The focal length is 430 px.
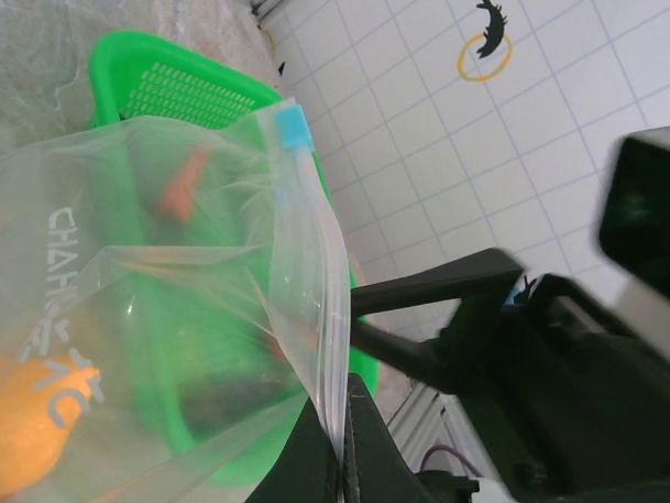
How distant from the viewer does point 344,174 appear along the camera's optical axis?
2.577 feet

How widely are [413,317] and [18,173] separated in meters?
0.619

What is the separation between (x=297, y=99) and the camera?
80.2 centimetres

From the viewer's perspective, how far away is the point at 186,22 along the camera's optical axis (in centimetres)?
57.6

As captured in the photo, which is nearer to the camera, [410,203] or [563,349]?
[563,349]

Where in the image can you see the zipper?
(333, 302)

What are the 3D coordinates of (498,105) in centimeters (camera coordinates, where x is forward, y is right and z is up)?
(64.4, 24.6, 22.0)

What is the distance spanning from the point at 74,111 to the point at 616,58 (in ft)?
2.140

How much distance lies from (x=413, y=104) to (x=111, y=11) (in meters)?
0.443

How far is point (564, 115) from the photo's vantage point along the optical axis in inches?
23.85

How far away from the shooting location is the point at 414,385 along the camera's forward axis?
733 millimetres

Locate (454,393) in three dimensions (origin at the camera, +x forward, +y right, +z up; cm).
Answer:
(18.7, 5.2, -6.2)

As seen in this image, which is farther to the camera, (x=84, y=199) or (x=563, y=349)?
(x=84, y=199)

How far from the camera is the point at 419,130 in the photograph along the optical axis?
708 millimetres

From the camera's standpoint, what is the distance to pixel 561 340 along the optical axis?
0.519 ft

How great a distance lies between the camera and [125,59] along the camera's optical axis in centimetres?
35.5

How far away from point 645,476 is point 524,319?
6.6 cm
